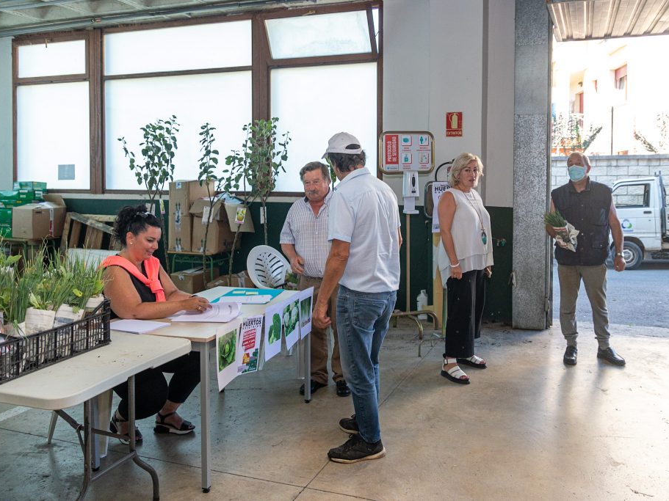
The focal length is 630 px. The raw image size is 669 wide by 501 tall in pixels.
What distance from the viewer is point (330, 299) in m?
3.86

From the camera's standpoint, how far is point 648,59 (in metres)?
14.4

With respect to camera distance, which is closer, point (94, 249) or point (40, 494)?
point (40, 494)

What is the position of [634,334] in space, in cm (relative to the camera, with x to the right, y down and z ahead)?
(261, 74, 552)

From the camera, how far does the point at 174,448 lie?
317 cm

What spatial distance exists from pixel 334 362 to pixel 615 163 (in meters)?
8.59

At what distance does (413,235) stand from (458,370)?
2190 millimetres

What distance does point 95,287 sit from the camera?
2.42 metres

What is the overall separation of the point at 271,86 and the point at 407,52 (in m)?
1.53

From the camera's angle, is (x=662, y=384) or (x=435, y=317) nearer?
(x=662, y=384)

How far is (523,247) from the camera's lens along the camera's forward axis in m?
5.66

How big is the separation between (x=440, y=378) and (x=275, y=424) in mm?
1341

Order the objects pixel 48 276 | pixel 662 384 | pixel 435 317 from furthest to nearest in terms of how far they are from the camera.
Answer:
pixel 435 317 → pixel 662 384 → pixel 48 276

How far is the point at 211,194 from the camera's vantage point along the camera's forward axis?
6714mm

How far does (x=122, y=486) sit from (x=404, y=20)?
493 centimetres

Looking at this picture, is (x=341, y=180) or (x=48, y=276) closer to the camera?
(x=48, y=276)

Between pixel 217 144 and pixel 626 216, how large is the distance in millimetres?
6456

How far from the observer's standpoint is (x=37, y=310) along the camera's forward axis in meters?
2.16

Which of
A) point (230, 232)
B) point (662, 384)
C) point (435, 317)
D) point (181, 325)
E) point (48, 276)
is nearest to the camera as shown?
point (48, 276)

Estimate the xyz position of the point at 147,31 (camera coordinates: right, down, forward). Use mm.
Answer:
(-2130, -2499, 7201)

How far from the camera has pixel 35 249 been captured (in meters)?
6.99

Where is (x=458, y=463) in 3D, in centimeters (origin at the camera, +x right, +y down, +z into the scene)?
(59, 102, 303)

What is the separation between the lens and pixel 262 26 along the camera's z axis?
6683mm
